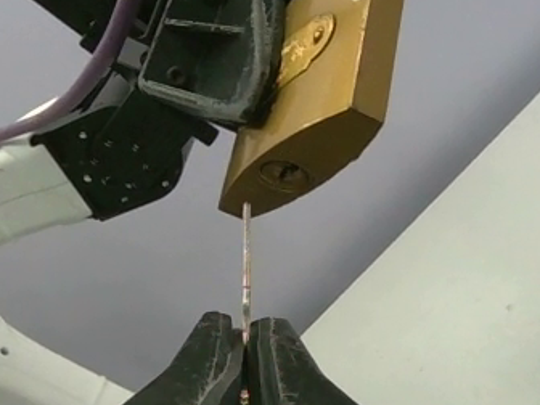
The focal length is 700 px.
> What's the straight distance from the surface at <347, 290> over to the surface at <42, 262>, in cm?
35.4 cm
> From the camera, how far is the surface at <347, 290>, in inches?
32.9 in
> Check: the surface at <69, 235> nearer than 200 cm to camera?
Yes
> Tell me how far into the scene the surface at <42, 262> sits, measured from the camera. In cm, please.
76.9 cm
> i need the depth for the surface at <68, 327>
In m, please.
0.794 m
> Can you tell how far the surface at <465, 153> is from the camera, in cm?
88.6 cm
